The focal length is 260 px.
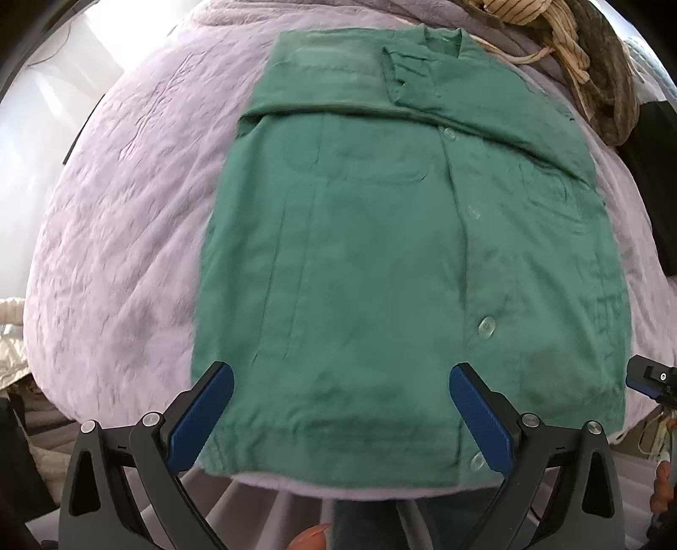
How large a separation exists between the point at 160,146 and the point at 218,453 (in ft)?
1.10

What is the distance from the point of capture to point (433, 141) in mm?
238

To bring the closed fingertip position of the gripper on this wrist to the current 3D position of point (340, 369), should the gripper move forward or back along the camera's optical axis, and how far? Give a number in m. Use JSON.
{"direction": "forward", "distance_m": 0.056}

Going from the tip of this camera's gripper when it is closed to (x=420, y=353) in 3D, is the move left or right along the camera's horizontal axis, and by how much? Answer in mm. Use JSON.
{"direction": "right", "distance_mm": 64}

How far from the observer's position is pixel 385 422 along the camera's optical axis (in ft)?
0.57

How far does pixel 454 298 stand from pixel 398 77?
10.99 inches

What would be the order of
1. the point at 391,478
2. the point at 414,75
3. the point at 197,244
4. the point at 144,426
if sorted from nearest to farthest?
1. the point at 144,426
2. the point at 391,478
3. the point at 197,244
4. the point at 414,75

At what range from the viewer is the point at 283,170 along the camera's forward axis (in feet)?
0.73

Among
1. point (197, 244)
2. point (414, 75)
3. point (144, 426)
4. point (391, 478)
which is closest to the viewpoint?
point (144, 426)

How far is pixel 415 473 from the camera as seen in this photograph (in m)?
0.17

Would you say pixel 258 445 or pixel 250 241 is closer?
pixel 258 445

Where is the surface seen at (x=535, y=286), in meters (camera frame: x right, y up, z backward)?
(0.195, -0.003, -0.202)

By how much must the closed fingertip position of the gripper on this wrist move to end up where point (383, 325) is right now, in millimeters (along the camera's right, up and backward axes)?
(36, 3, -65)

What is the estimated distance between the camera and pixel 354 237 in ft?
0.69

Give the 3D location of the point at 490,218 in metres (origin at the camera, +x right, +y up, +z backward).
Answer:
(0.150, 0.064, -0.219)

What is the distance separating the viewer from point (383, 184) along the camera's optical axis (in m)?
0.22

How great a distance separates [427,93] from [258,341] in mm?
337

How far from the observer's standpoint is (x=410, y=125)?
241 mm

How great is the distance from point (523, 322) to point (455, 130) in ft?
0.74

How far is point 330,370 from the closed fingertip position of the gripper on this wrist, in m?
0.06

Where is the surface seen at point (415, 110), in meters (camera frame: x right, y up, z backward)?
(0.090, 0.198, -0.241)

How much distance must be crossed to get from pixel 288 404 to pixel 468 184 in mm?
261

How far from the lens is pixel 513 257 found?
0.21m

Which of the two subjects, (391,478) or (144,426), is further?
(391,478)

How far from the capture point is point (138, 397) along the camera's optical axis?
7.09 inches

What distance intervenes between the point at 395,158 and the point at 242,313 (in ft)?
0.66

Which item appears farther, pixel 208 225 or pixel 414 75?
pixel 414 75
